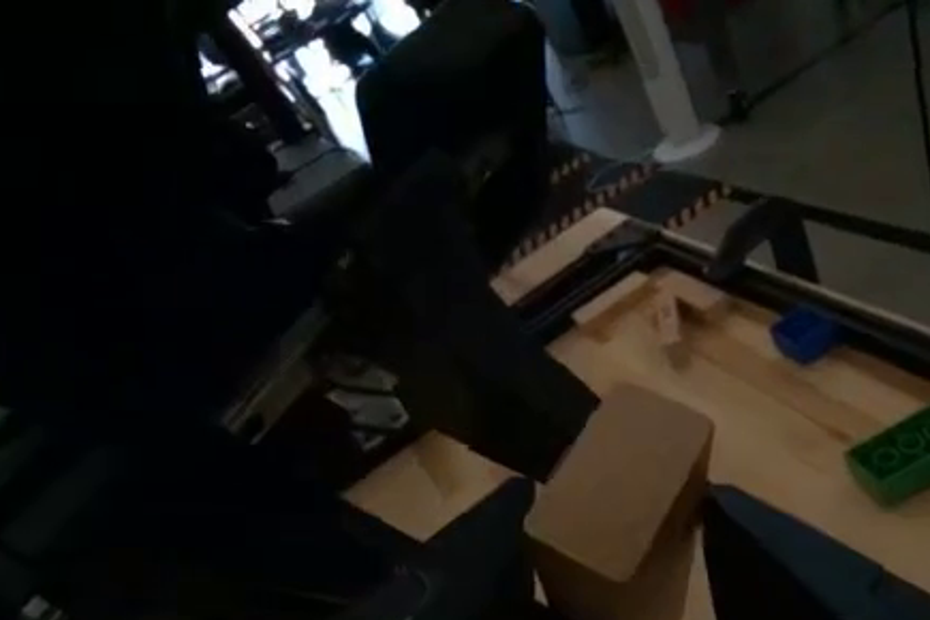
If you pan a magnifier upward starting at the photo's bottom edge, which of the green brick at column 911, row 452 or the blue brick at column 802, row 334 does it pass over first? the green brick
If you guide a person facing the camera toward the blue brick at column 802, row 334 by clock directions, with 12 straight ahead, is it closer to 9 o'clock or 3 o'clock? 9 o'clock
